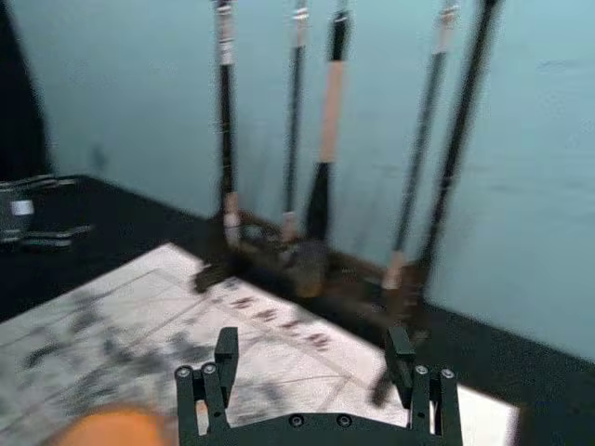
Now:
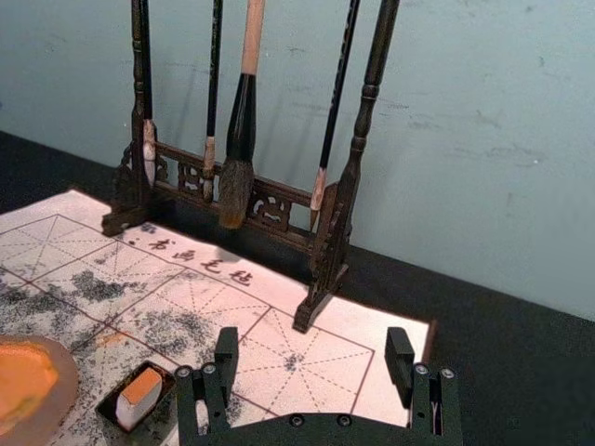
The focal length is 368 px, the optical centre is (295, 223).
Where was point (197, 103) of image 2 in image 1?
[275, 162]
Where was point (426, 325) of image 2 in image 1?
[512, 408]
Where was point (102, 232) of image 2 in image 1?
[192, 290]
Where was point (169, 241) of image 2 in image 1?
[251, 298]
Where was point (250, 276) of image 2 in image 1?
[327, 341]
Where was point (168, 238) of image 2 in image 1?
[250, 295]
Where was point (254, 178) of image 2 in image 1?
[329, 254]
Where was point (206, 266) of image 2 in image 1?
[286, 328]
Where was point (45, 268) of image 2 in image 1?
[147, 329]
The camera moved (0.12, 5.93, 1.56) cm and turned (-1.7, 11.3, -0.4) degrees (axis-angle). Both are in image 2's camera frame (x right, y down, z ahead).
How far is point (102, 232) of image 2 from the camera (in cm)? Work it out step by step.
In image 1: (192, 290)
Lens distortion: small
Without the rotation = (192, 290) rotated by (1.7, -11.3, 0.4) degrees = (108, 283)
Parallax in y = 283 - 232 = 51 px
Pixels from centre = 283 - 223 = 60 px
Depth = (focal length * move down - pixels from centre * move ahead) / parallax = (368 * 5.93 - 60 * 1.56) / 51 = (2182.24 - 93.6) / 51 = 2088.64 / 51 = 41.0 cm
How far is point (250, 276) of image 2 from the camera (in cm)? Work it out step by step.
In image 1: (327, 341)
Lens distortion: small
Without the rotation = (327, 341) rotated by (1.7, -11.3, 0.4) degrees = (253, 329)
Parallax in y = 329 - 276 = 53 px
Pixels from centre = 329 - 223 = 106 px
Depth = (focal length * move down - pixels from centre * move ahead) / parallax = (368 * 5.93 - 106 * 1.56) / 53 = (2182.24 - 165.36) / 53 = 2016.88 / 53 = 38.1 cm
